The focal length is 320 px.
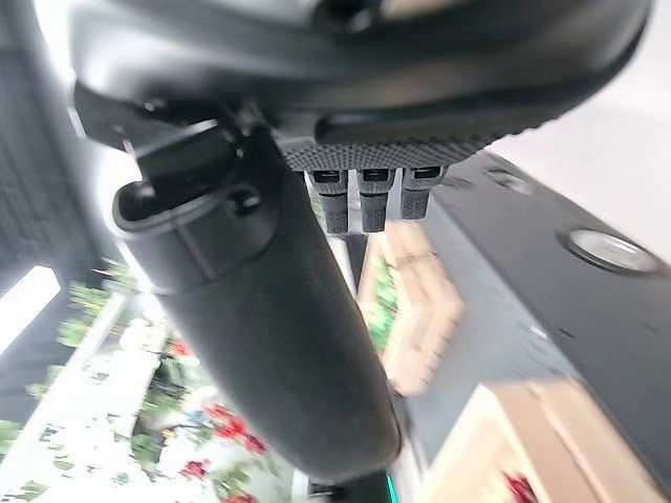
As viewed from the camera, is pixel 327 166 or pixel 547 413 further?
pixel 547 413

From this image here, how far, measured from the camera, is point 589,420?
393 mm

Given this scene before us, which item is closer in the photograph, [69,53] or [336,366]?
[69,53]

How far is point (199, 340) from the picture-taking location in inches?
2.63

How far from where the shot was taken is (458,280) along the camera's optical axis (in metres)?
0.732

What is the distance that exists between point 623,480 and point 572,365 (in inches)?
5.89

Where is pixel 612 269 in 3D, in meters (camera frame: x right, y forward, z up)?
(0.578, 0.644, -0.023)

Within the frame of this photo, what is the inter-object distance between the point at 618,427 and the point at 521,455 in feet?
0.449

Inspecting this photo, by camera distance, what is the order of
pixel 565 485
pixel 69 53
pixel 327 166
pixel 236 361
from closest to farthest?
pixel 69 53
pixel 236 361
pixel 327 166
pixel 565 485

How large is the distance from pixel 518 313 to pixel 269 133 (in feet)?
1.953

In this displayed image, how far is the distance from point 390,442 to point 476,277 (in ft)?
2.075

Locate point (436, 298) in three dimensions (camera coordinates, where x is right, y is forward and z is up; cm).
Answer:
(24.6, 74.2, -9.2)

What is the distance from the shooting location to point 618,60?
0.155 feet

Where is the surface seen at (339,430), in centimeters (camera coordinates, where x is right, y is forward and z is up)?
(0.2, 8.2, -4.5)

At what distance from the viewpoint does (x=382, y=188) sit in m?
0.159

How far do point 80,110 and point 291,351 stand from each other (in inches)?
2.27

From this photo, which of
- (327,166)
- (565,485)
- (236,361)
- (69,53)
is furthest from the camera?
(565,485)

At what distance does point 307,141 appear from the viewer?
2.68 inches

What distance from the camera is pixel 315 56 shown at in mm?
44

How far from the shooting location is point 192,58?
44 mm

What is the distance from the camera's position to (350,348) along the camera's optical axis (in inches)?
3.10

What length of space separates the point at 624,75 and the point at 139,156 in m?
1.060
